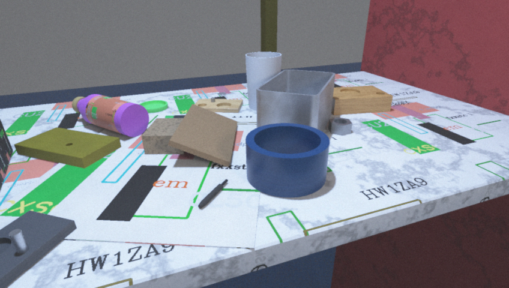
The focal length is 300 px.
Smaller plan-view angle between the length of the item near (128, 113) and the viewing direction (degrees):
57
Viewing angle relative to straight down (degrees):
64
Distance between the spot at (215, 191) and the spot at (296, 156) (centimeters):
9.5
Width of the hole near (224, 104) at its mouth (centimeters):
2.9
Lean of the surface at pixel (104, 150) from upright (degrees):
0
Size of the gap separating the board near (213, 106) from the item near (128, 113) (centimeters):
10.6
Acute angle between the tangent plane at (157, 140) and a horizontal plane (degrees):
90
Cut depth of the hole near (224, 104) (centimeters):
0.6
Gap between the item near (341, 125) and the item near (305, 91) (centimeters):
0.5
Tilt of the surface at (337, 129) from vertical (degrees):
0
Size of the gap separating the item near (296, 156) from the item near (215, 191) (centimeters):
2.3
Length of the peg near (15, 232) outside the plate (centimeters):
1.9
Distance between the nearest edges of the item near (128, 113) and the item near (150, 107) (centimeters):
5.4
